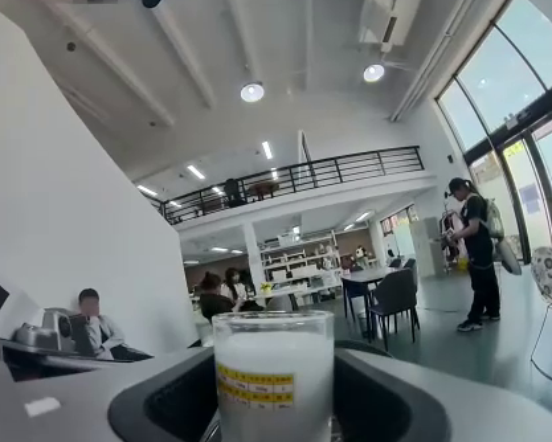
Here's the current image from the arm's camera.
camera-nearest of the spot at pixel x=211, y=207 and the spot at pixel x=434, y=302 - the spot at pixel x=434, y=302
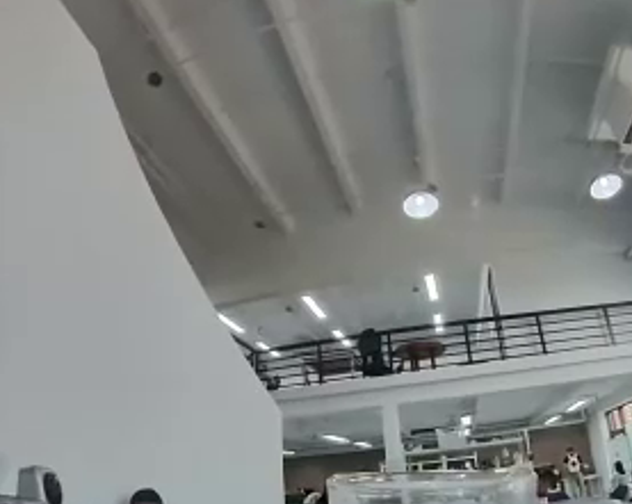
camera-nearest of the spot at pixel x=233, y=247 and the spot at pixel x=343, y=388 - the spot at pixel x=343, y=388
